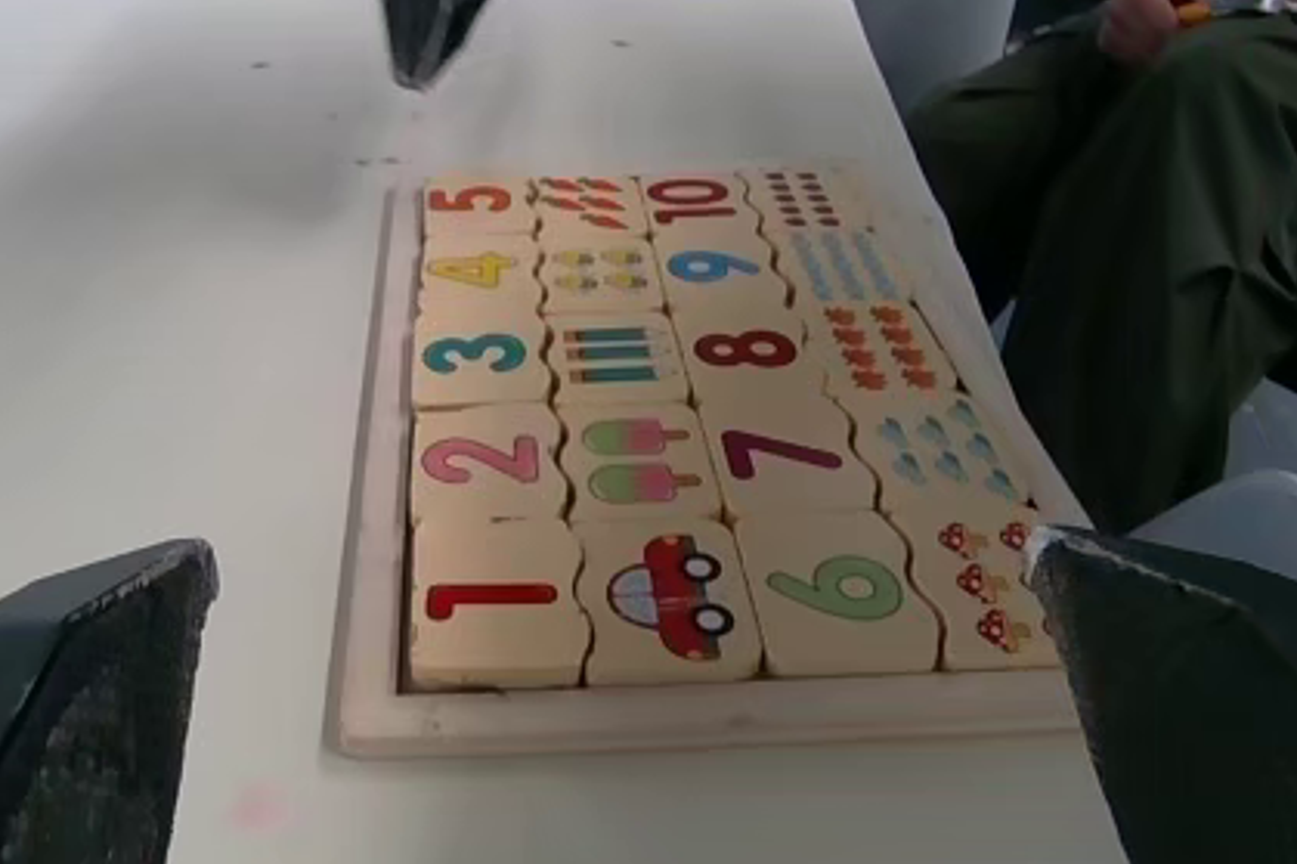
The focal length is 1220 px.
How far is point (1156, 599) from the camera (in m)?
0.085
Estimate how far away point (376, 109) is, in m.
0.386
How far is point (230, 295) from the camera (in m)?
0.292
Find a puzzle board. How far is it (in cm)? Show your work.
Pixel: (707, 487)
Endpoints: (356, 469), (1037, 448)
Size in the image = √((1037 - 356)² + (469 - 448)²) = 681 px
Actual size ≈ 13.0 cm
Distance from the camera = focal length · actual size / size in the image = 1220 · 13.0 / 681 = 23.3 cm
